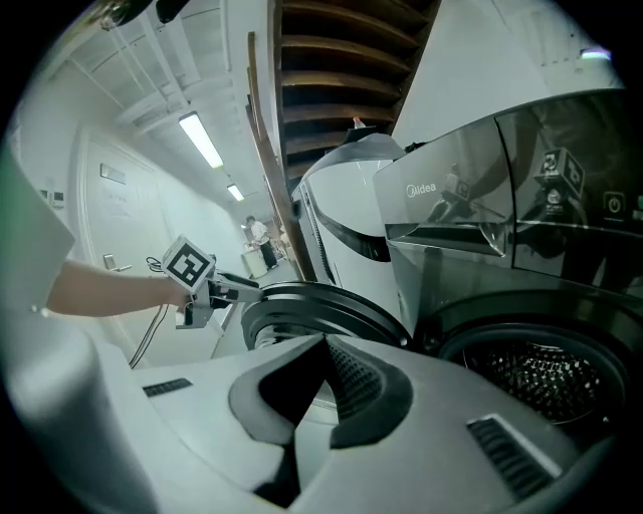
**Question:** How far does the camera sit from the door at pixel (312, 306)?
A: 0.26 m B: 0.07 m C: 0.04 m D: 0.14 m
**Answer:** A

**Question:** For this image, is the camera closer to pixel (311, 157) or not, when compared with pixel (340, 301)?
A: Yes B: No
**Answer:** B

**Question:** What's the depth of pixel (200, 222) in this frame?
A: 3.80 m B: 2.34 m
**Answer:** B

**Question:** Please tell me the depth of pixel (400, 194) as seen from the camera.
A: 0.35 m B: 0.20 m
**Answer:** B

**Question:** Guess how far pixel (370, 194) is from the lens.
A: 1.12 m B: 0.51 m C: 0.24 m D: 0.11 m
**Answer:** B

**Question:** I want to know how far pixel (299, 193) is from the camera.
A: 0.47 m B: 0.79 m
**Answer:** B

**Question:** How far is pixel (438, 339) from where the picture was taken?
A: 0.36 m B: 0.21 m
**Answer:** B

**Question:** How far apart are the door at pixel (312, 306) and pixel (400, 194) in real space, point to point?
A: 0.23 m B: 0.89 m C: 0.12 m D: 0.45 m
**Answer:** A

